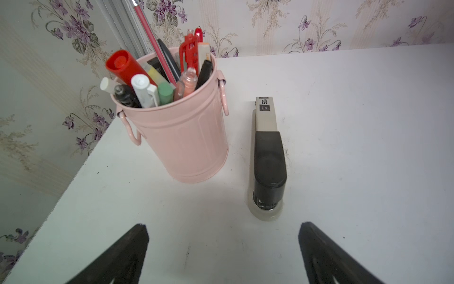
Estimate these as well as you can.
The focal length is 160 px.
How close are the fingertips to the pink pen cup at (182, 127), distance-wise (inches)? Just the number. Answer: 3.1
